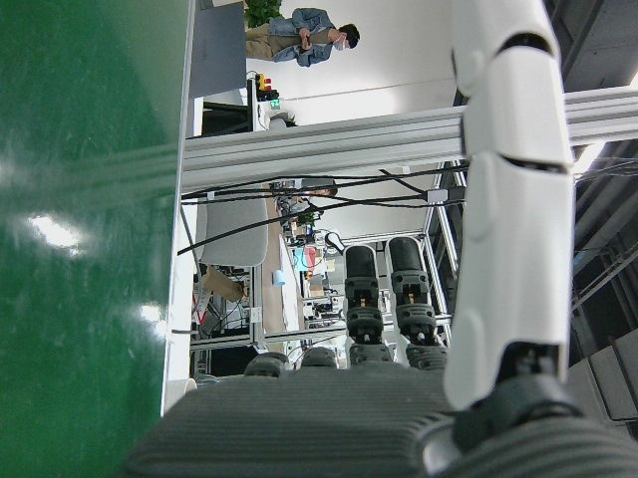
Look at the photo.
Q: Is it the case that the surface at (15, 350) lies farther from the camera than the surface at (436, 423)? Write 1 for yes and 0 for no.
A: 1
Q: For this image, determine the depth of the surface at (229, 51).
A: 47.2 inches
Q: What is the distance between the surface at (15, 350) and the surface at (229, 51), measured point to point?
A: 46.5 inches
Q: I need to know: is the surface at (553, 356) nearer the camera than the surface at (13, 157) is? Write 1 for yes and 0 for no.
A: 1
